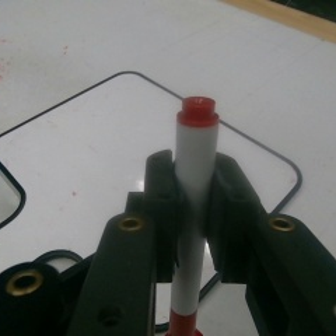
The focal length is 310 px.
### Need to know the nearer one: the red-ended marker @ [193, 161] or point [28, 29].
the red-ended marker @ [193, 161]

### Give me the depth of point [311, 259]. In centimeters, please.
5.9 cm

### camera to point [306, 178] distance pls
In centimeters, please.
22.9 cm

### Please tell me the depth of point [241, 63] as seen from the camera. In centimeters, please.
33.1 cm

